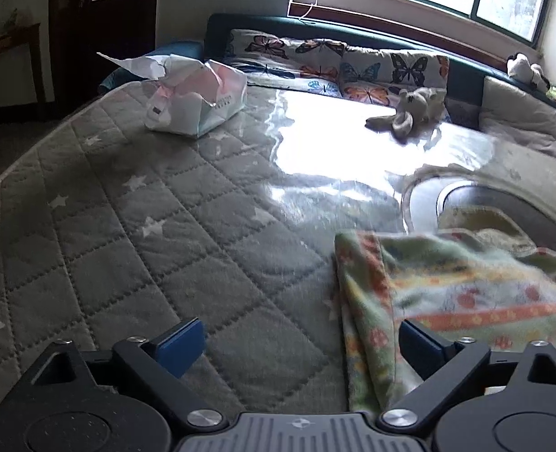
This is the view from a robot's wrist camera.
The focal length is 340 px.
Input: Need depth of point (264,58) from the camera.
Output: 1.514 m
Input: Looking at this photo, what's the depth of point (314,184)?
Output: 0.312 m
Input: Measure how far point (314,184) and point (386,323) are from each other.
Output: 0.167 m
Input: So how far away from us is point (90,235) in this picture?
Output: 0.229 m
